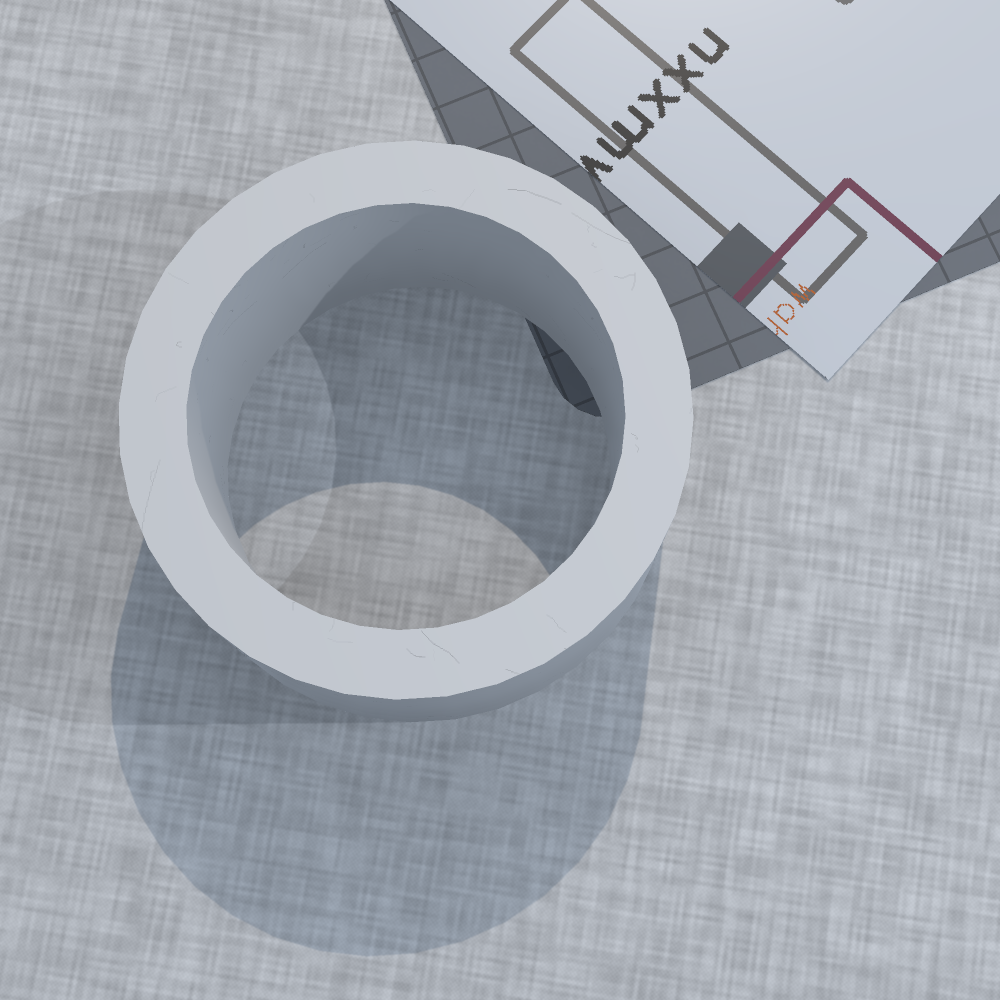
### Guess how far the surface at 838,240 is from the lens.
Approx. 37.7 cm

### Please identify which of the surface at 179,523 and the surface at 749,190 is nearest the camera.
The surface at 179,523

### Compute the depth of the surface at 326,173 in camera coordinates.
Approx. 33.0 cm

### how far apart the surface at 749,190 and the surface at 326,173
Approx. 9.6 cm

